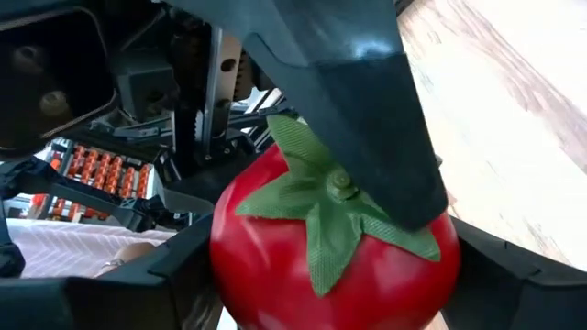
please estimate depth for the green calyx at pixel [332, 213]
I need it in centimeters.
The green calyx at pixel [332, 213] lies at roughly 6.5 centimetres from the camera.
